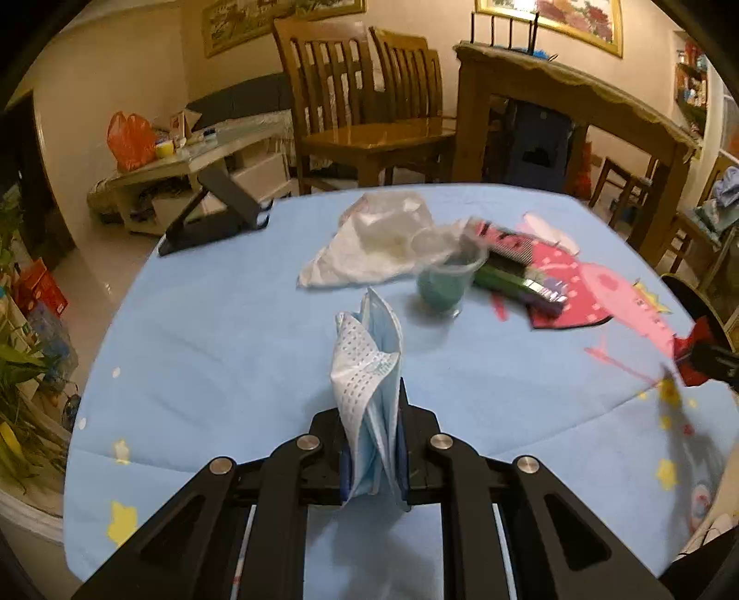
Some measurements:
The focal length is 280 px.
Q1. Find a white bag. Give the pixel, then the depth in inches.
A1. (370, 245), 8.7 in

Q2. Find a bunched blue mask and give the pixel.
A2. (370, 369)

